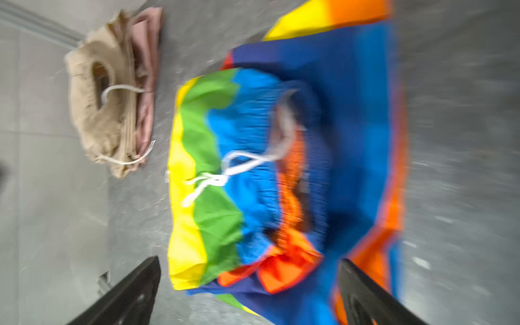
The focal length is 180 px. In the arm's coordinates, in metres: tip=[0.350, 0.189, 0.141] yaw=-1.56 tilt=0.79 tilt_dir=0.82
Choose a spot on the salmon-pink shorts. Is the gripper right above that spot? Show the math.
Salmon-pink shorts: at (147, 70)
Where the gripper would land: (303, 226)
Error right in the image ≈ -0.333 m
Error up in the image ≈ 0.241 m
Image right, in the arm's axes = (cos(yaw), sin(yaw)) = (cos(-1.56), sin(-1.56)) = (0.011, -1.000)
Image up, in the arm's axes = (-sin(yaw), cos(yaw)) = (1.000, 0.011)
Move = error right * image right + error up * image up = -0.333 * (0.011, -1.000) + 0.241 * (1.000, 0.011) = (0.237, 0.336) m
Target = tip + move = (0.350, 0.189) + (0.237, 0.336) = (0.587, 0.525) m
Distance to move = sqrt(0.237^2 + 0.336^2) = 0.411 m
Lined up (within 0.02 m)? 0.411 >= 0.02, so no
